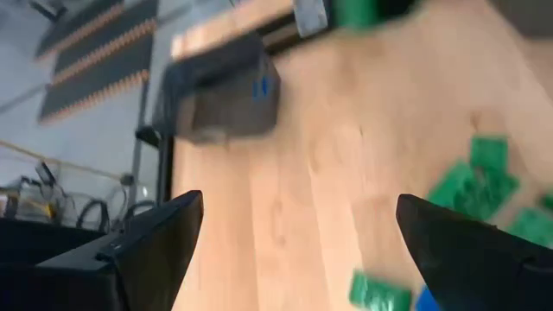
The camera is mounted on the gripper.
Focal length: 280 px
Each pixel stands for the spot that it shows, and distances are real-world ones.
The distance of point x=240, y=193 from point x=99, y=93 is about 254.2 cm.
Out of point x=99, y=93 and point x=168, y=107, the one further from the camera is point x=99, y=93.
From the camera's viewpoint, the closer of point x=307, y=65 and point x=362, y=168 is point x=362, y=168.
The distance from the camera to point x=55, y=253 is 119.3 cm.
Point x=98, y=46 appears at a camera distance of 270.1 cm.
By my estimate, point x=240, y=193 is 43.5 cm from the camera.
The straight-line distance between point x=98, y=46 and point x=362, y=168 is 318.5 cm.
The estimated distance from point x=168, y=107 to point x=55, y=253 is 113.1 cm.
